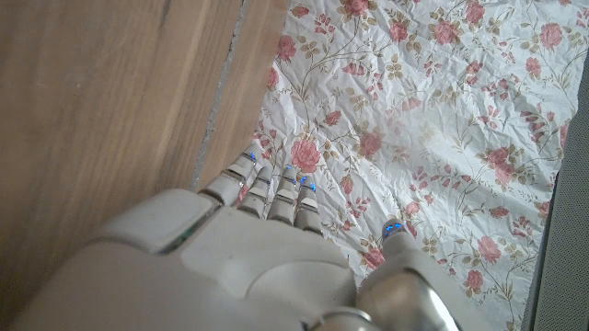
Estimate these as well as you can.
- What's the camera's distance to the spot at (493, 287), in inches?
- 21.9 in
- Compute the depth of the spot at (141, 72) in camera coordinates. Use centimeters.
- 14.3 cm
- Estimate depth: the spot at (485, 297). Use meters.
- 0.553 m
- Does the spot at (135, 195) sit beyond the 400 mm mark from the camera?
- no
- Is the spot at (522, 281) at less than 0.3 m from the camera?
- no
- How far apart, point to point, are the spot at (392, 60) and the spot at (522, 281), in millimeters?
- 657 mm
